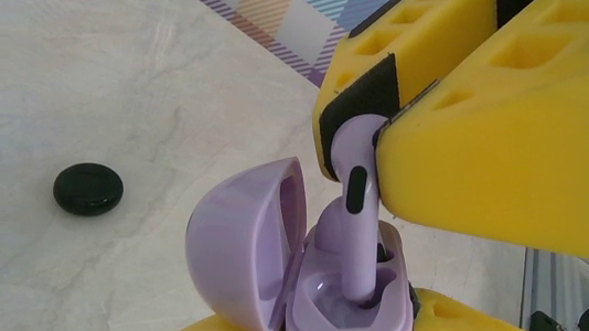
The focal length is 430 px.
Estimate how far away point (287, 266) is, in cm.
7.8
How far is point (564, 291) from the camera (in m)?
0.591
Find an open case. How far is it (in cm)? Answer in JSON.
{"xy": [331, 322], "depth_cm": 6.9}
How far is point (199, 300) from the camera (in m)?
0.338
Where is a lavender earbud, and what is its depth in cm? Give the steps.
Pixel: (356, 207)
Opposite edges: (348, 298), (359, 116)
Size in pixels = √((359 - 348)² + (298 - 116)²) = 182 px
True size ≈ 3.1 cm
Depth = focal length × true size / size in pixels = 430 × 3.1 / 182 = 7.3 cm
